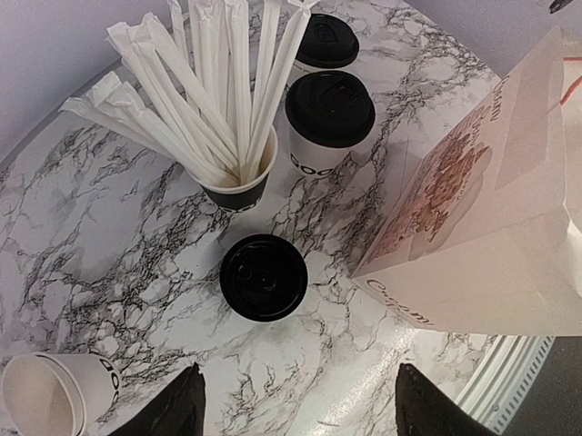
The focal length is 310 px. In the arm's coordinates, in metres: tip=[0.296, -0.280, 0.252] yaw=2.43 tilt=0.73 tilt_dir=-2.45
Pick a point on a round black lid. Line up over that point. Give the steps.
Round black lid: pixel (264, 270)
Spot straight below the gripper: (269, 335)
Gap right in the image ~ -0.005 m
Gap up in the image ~ 0.071 m
Image right, in the arm's axes = (cos(yaw), sin(yaw)) = (cos(2.43), sin(2.43)) = (-0.757, 0.653)
Image up, in the arm's axes = (-sin(yaw), cos(yaw)) = (-0.653, -0.757)
Move = gap right * image right + gap up * image up = -0.005 * (-0.757, 0.653) + 0.071 * (-0.653, -0.757) = (-0.043, -0.057) m
Goal = tip + move = (0.296, -0.280) + (-0.043, -0.057) = (0.253, -0.337) m
Length of the move = sqrt((-0.043)**2 + (-0.057)**2) = 0.071 m
Lined up already (within 0.02 m)? 0.071 >= 0.02, so no
